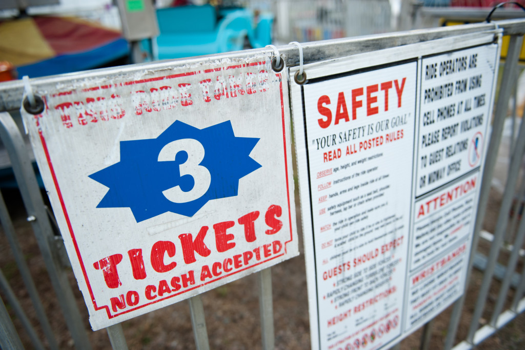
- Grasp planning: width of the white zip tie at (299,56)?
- around 5 millimeters
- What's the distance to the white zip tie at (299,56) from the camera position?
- around 587 millimeters
